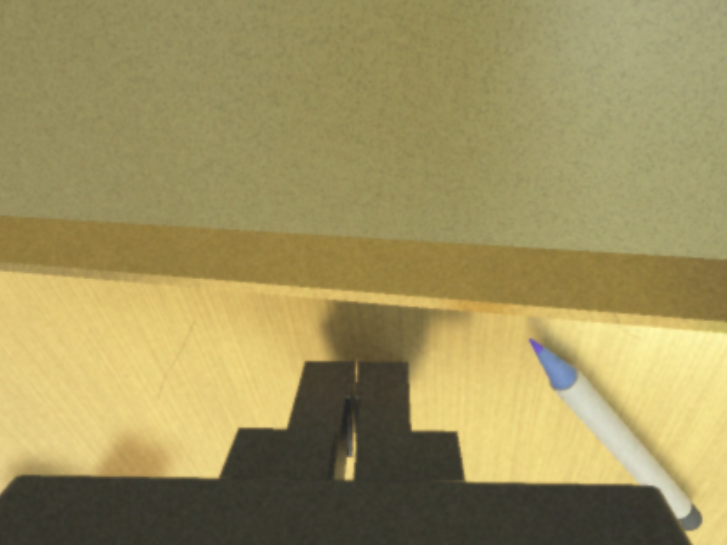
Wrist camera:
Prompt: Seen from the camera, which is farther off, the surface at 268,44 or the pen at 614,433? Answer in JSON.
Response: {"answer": "surface at 268,44"}

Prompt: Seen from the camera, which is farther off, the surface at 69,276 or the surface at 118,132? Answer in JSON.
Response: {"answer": "surface at 118,132"}

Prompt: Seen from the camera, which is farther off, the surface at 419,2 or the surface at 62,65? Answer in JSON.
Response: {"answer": "surface at 62,65"}

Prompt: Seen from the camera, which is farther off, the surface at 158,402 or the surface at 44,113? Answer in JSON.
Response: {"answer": "surface at 44,113"}

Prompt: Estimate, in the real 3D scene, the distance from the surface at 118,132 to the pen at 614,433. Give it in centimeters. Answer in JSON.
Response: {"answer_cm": 123.7}

